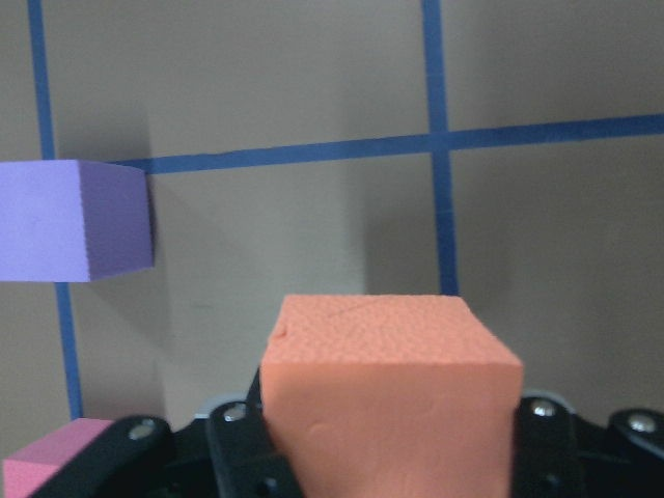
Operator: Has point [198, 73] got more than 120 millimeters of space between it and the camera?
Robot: Yes.
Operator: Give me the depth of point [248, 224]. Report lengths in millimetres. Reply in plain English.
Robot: 280 millimeters, roughly.
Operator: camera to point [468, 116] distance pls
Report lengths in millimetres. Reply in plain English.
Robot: Estimated at 254 millimeters.
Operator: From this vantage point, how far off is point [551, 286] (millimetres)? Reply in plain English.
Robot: It's roughly 254 millimeters from the lens.
